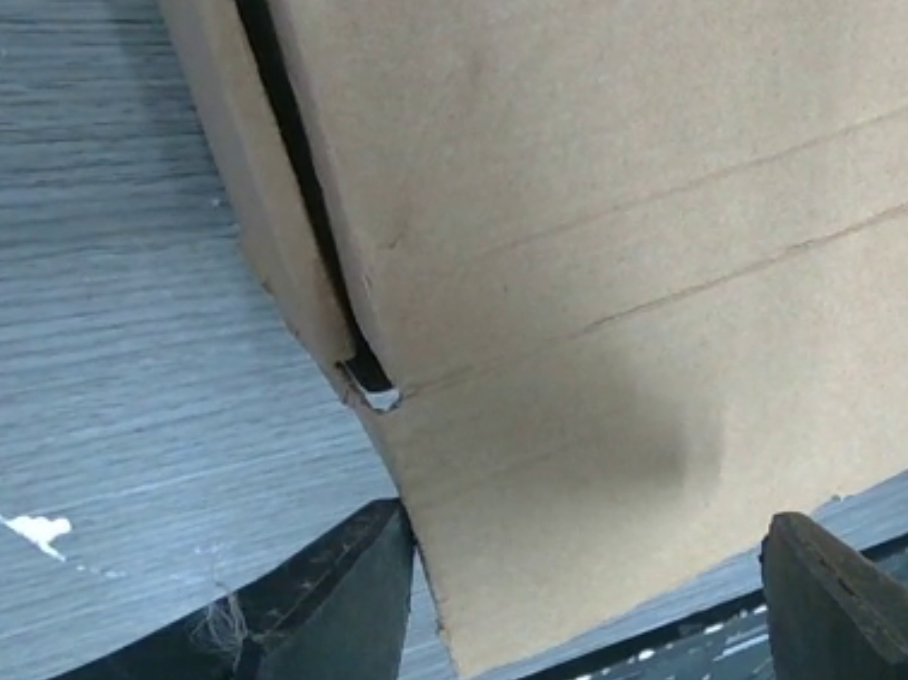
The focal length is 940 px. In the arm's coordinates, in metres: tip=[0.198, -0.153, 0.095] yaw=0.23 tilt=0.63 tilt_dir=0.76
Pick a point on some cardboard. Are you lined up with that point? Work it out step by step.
Cardboard: pixel (750, 152)
Where the gripper would land, going straight down: (580, 510)
Offset right in the image ~ 0.028 m
Offset up in the image ~ 0.053 m
Image right, in the arm's axes = (cos(yaw), sin(yaw)) = (cos(0.23), sin(0.23)) = (0.974, 0.228)
Image up, in the arm's axes = (-sin(yaw), cos(yaw)) = (-0.228, 0.974)
Move = offset right * image right + offset up * image up = 0.028 * (0.974, 0.228) + 0.053 * (-0.228, 0.974) = (0.015, 0.058) m
Goal = tip + move = (0.198, -0.153) + (0.015, 0.058) = (0.213, -0.095) m
Length of the move = sqrt(0.015**2 + 0.058**2) = 0.060 m
Lined up (within 0.02 m)? 0.060 >= 0.02, so no
